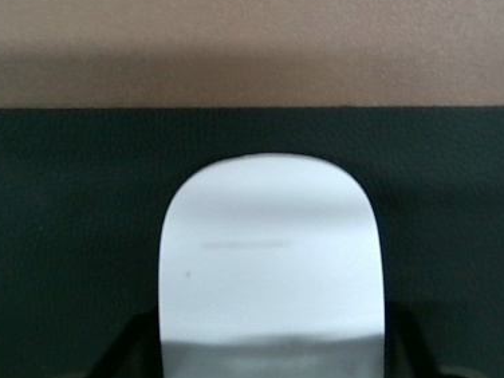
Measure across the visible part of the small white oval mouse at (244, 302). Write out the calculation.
True size: about 5.9 cm
Opposite edges: (158, 302), (384, 302)
Size in pixels = 384 - 158 = 226 px
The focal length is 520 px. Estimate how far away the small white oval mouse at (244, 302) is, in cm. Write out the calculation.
Distance from the camera = focal length * true size / size in pixels = 520 * 5.9 / 226 = 13.6 cm
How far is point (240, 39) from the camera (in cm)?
14.0
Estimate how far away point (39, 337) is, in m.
0.154
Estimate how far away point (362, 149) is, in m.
0.147
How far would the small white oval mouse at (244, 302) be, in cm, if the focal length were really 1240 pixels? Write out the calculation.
Distance from the camera = focal length * true size / size in pixels = 1240 * 5.9 / 226 = 32.4 cm
